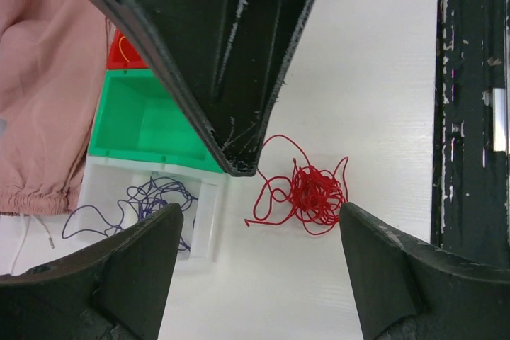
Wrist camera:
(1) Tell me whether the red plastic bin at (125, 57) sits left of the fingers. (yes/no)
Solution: yes
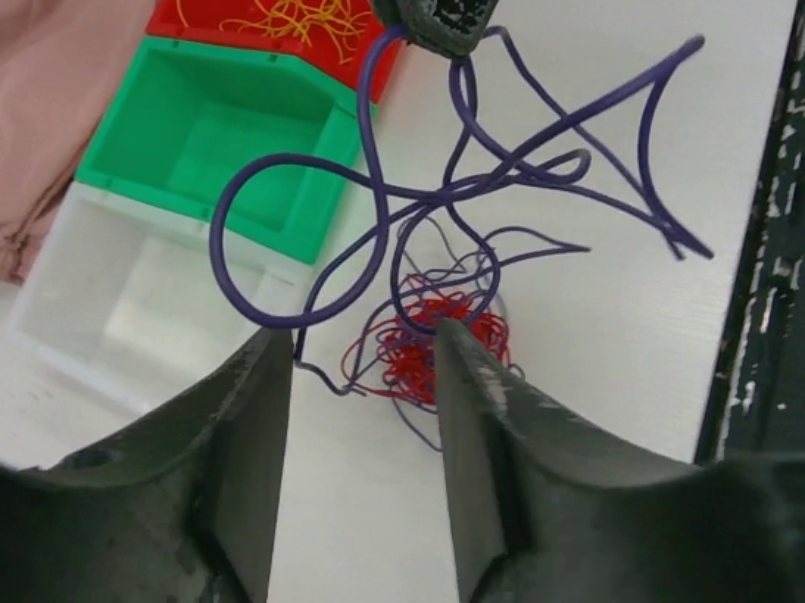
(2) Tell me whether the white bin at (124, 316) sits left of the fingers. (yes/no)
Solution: yes
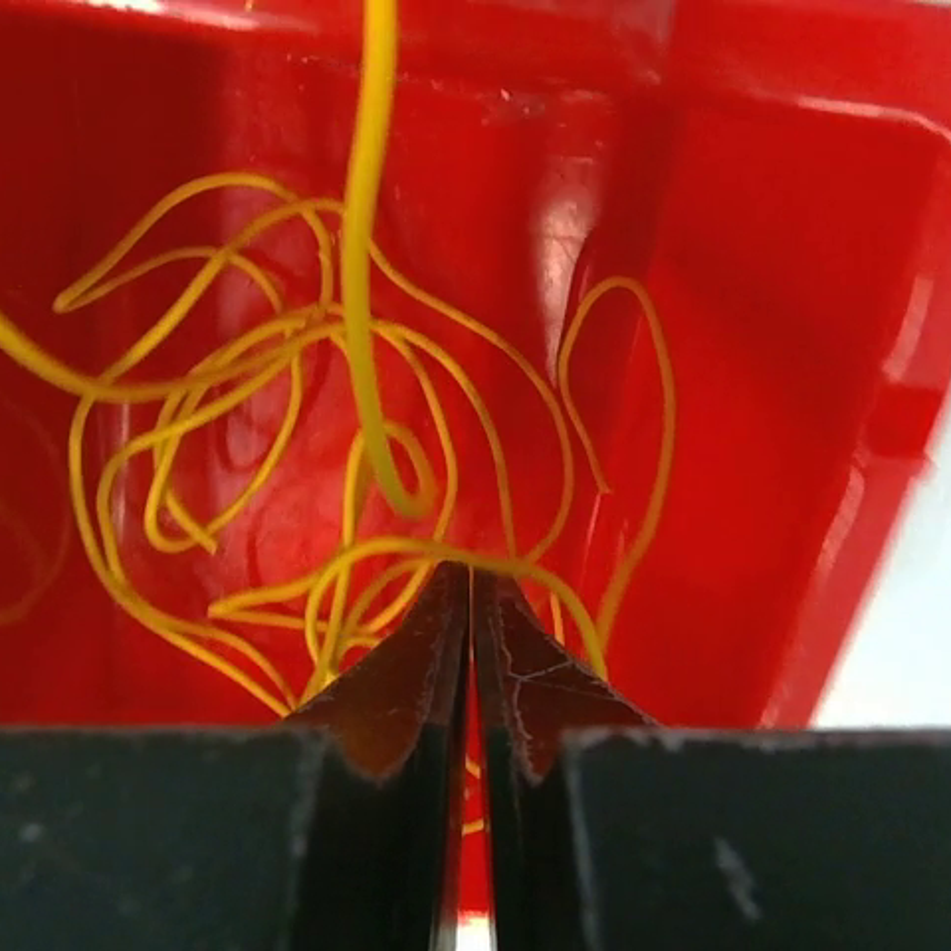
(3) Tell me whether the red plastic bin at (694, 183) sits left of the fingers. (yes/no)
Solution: no
